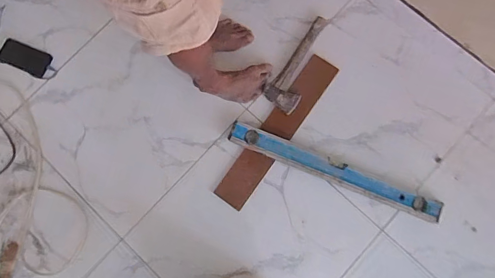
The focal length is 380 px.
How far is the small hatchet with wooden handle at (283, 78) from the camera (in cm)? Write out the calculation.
Edge pixels: (327, 22), (267, 100)
True size ~ 28.0 cm
Size in pixels = sqrt((327 - 267)**2 + (100 - 22)**2) = 98 px
Depth = focal length * true size / size in pixels = 380 * 28.0 / 98 = 108.6 cm
